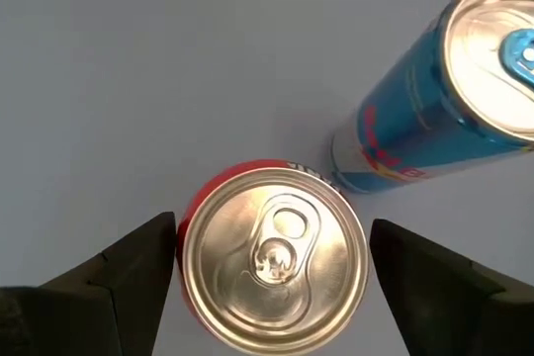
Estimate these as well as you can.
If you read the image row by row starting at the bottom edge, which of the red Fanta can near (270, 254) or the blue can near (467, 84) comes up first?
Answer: the red Fanta can
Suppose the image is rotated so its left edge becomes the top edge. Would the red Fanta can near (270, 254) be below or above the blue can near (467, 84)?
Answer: above
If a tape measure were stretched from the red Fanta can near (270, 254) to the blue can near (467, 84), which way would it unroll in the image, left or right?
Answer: right
